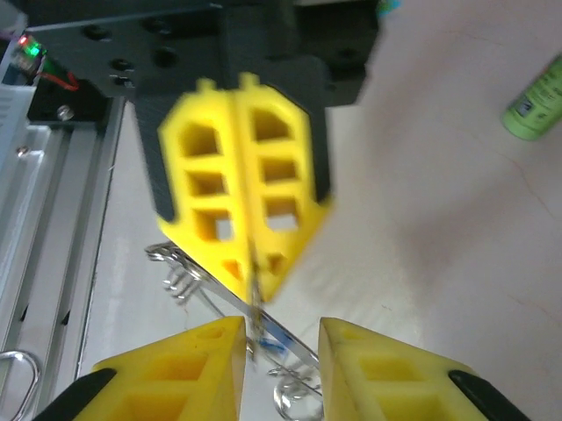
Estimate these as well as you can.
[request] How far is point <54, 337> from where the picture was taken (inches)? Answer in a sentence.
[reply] Seen from the camera, point <54, 337> lies at a depth of 9.5 inches.
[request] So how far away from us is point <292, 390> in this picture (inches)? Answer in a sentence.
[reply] Point <292, 390> appears at a camera distance of 9.5 inches.
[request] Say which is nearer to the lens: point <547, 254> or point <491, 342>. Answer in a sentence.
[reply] Between point <547, 254> and point <491, 342>, the one closer to the camera is point <491, 342>.
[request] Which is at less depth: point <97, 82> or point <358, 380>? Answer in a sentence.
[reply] Of the two, point <97, 82> and point <358, 380>, the one nearest the camera is point <358, 380>.
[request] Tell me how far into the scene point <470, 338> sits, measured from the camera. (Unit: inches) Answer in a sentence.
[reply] The z-distance from the camera to point <470, 338> is 10.7 inches.
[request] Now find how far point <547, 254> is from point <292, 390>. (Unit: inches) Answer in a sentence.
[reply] Going straight from point <292, 390> to point <547, 254> covers 10.4 inches.
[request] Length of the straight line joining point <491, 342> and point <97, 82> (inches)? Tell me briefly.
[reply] Straight-line distance, point <491, 342> to point <97, 82>: 12.4 inches.
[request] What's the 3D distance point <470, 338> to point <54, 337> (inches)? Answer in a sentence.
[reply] The distance of point <470, 338> from point <54, 337> is about 12.3 inches.
